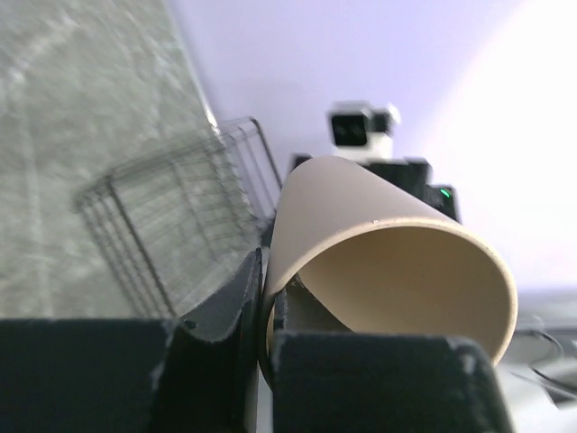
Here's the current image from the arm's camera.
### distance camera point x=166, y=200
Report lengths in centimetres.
62.8 cm

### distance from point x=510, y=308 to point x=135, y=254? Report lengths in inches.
21.1 in

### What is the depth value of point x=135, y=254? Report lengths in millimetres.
549 mm

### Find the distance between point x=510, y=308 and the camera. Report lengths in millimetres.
111 mm

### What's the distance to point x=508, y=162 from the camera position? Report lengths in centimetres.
68.0 cm

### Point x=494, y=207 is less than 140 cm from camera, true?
Yes

